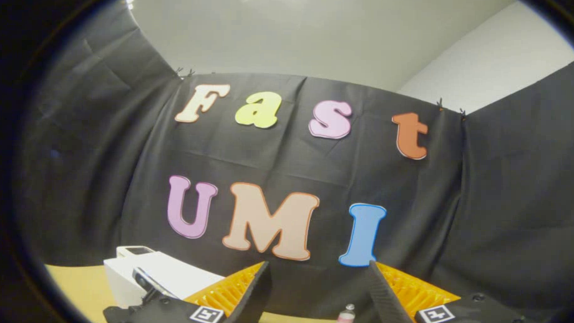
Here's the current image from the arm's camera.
Input: The bottle — depth in cm? Answer "n/a" if you can't see it.
Output: 48.4
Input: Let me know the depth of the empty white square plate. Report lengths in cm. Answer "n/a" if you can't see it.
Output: n/a
Input: I need to know: is the surface at (261, 122) over 190 cm from the camera?
Output: no
